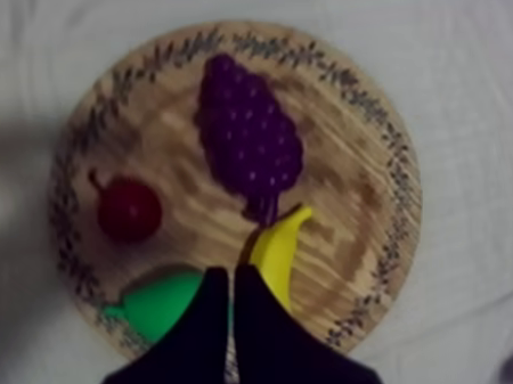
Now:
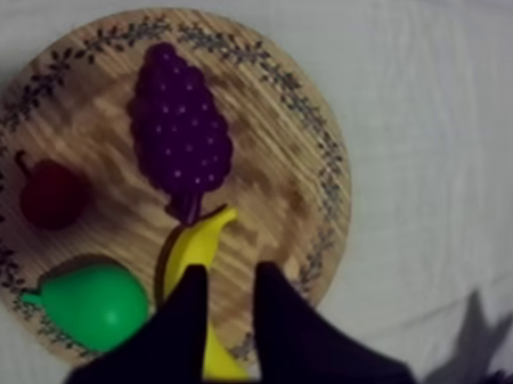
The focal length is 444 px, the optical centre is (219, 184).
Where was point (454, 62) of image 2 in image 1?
[500, 41]
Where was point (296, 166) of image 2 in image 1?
[365, 160]
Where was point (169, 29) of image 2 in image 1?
[223, 41]
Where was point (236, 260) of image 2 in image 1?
[315, 258]
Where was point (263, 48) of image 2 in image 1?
[317, 48]
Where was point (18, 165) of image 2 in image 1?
[92, 184]
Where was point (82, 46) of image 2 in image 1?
[141, 66]
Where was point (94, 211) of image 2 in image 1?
[171, 221]
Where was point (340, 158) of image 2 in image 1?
[405, 148]
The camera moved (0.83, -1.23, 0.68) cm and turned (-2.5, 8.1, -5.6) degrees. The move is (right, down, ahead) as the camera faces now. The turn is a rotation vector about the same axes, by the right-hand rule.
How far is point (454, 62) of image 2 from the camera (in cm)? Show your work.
Match in image 1: (500, 41)
Lens distortion: too large to triangulate
Depth ≈ 43.6 cm
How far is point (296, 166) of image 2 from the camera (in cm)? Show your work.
Match in image 1: (365, 160)
Lens distortion: too large to triangulate
Depth ≈ 38.3 cm
